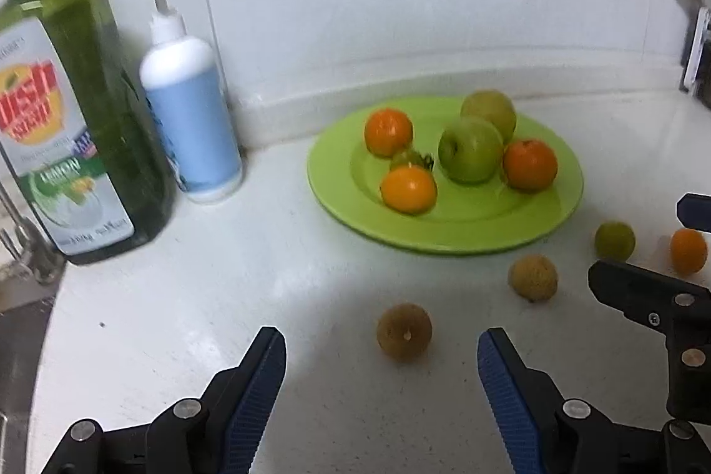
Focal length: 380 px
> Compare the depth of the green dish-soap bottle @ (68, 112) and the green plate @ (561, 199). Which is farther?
the green plate
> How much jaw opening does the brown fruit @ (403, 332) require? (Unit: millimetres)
28 millimetres
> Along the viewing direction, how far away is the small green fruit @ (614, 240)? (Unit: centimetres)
21.6 centimetres
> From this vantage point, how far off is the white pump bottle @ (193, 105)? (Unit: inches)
9.4 inches
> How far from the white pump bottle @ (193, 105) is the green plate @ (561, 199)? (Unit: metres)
0.273 metres
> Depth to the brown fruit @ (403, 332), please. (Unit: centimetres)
17.7 centimetres
